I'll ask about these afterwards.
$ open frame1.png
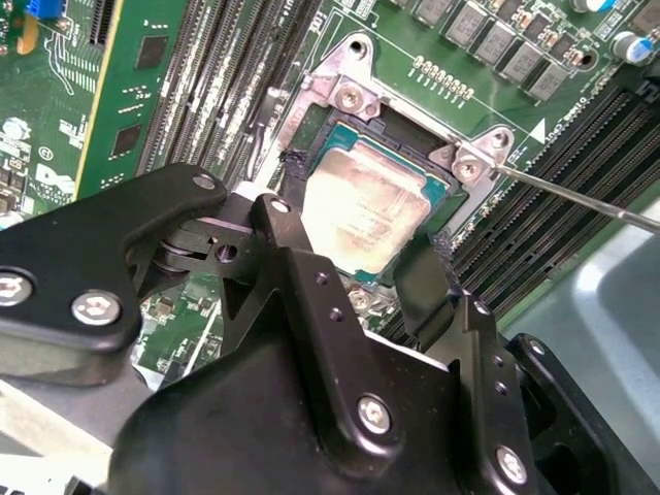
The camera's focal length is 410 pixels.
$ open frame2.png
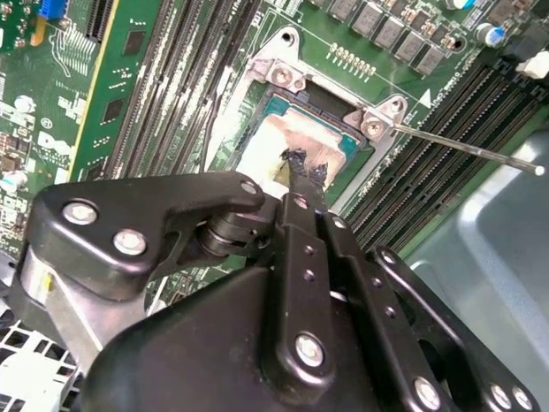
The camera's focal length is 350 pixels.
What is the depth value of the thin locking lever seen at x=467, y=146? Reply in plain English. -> Seen from the camera, the thin locking lever seen at x=467, y=146 lies at a depth of 113 mm.
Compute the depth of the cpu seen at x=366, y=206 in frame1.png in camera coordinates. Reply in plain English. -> Measured from the camera, the cpu seen at x=366, y=206 in frame1.png is 144 mm away.
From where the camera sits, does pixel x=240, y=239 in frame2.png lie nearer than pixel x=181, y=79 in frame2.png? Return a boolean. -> True
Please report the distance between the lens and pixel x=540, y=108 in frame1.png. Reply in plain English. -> The camera is separated from pixel x=540, y=108 in frame1.png by 131 mm.
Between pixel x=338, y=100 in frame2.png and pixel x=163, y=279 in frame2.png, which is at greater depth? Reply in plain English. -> Seen from the camera, of pixel x=338, y=100 in frame2.png and pixel x=163, y=279 in frame2.png the further one is pixel x=163, y=279 in frame2.png.
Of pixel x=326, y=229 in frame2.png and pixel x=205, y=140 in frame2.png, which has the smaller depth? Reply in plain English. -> Checking pixel x=326, y=229 in frame2.png against pixel x=205, y=140 in frame2.png, the one with less depth is pixel x=326, y=229 in frame2.png.
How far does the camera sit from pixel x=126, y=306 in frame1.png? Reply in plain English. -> From the lens, pixel x=126, y=306 in frame1.png is about 63 mm away.
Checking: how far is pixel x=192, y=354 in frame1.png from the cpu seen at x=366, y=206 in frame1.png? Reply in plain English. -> From pixel x=192, y=354 in frame1.png to the cpu seen at x=366, y=206 in frame1.png it is 126 mm.
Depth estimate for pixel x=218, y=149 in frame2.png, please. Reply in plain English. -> The depth of pixel x=218, y=149 in frame2.png is 167 mm.
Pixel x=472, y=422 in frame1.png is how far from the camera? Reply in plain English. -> The range from the camera to pixel x=472, y=422 in frame1.png is 76 mm.
